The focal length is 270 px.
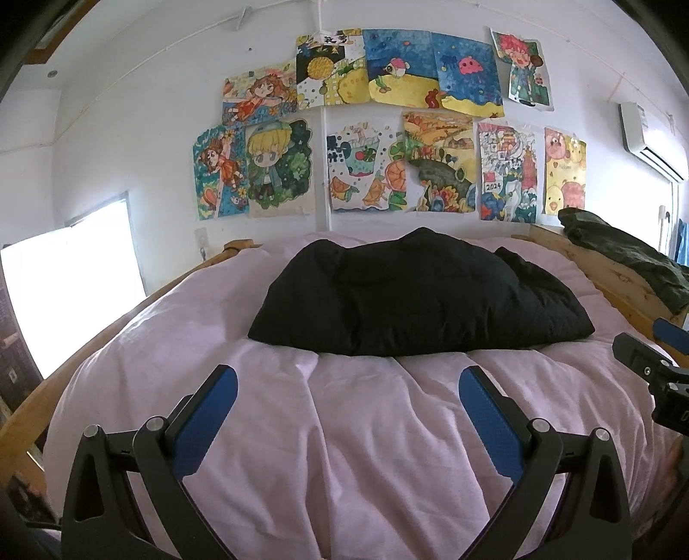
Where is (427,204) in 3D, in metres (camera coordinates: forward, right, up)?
(0.853, 0.289, 0.296)

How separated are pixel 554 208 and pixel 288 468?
3.905ft

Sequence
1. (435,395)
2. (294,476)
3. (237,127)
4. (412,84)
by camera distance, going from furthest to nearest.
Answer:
(237,127), (412,84), (435,395), (294,476)

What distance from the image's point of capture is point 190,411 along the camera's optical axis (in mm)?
72

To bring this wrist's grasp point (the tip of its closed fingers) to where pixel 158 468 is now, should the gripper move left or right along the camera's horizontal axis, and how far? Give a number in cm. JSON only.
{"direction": "left", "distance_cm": 4.9}

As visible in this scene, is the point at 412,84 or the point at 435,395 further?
the point at 412,84

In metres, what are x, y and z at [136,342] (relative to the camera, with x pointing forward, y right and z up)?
(0.271, -0.286, -0.073)

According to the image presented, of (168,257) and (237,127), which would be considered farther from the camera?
(168,257)

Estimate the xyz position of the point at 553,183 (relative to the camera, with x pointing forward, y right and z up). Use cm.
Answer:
(75.0, 84.2, 42.8)

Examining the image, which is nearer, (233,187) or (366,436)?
(366,436)

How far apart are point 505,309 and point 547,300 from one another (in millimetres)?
97

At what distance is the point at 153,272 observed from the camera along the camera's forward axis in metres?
1.066

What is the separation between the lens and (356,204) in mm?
867

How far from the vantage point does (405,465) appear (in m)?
0.163

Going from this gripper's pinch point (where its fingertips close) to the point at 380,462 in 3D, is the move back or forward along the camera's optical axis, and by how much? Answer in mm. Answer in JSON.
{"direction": "forward", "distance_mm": 38}

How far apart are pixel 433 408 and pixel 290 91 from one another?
0.990 meters

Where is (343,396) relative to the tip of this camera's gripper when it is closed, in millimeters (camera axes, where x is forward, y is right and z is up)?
(105, -1, -67)

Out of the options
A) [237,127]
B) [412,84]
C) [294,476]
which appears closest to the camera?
[294,476]

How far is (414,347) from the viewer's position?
31.4cm

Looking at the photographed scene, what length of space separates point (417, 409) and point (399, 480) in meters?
0.074

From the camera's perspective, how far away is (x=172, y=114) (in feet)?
2.505

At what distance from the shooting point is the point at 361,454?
17.6 cm

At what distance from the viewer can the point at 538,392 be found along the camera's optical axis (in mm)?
216

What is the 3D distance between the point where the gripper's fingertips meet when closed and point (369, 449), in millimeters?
105

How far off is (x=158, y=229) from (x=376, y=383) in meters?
1.213

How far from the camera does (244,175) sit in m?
0.859

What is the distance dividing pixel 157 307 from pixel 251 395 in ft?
0.908
